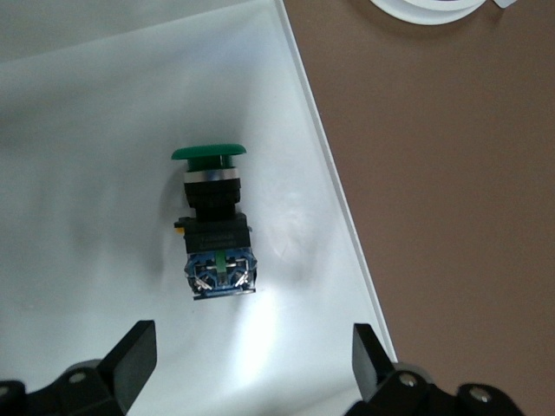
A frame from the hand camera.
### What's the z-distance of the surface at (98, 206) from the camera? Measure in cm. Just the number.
19.6

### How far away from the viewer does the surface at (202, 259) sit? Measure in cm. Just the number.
17.3

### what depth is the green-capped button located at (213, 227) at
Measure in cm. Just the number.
17.3

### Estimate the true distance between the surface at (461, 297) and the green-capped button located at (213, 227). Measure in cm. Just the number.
24.8

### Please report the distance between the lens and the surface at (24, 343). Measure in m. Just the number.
0.194

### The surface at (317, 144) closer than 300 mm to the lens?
Yes

